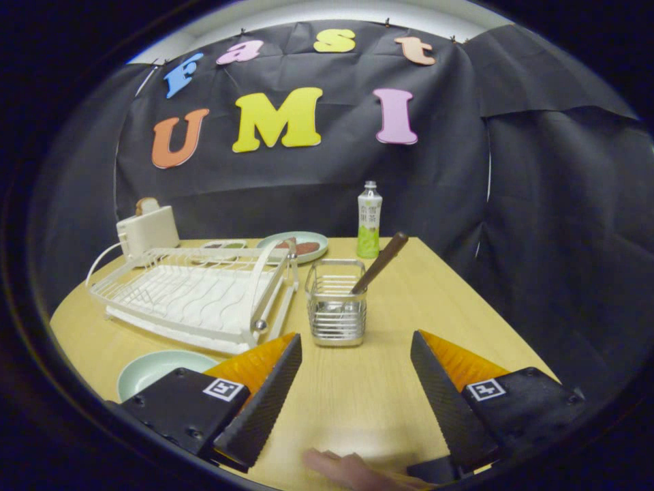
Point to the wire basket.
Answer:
[336, 310]

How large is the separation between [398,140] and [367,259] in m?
0.545

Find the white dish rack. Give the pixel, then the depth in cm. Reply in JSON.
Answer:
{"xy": [188, 293], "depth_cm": 37.6}

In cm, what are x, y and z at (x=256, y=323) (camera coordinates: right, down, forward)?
(-8.0, 9.6, 21.9)

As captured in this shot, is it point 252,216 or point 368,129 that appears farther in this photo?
point 252,216

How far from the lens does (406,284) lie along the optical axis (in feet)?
1.425

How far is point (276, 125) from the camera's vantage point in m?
0.712

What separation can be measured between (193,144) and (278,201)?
51.8 centimetres

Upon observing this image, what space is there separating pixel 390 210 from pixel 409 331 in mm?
615

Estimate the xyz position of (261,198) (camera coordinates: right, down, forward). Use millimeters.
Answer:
(-255, -208, 806)

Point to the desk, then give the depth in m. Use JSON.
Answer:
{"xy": [359, 402], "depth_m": 0.174}

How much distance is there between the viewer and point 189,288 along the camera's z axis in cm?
39.6

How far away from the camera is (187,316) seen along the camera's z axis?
30.1 cm

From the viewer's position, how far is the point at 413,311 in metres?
0.340

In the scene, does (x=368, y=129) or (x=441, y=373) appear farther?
(x=368, y=129)

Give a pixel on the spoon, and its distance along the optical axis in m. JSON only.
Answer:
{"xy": [381, 262], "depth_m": 0.225}

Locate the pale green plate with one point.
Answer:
(154, 368)

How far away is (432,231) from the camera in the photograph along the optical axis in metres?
0.824

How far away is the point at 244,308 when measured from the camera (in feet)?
0.713

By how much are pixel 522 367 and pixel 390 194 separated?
761mm

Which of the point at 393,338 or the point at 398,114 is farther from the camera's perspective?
the point at 398,114

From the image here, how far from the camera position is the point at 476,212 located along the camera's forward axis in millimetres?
774
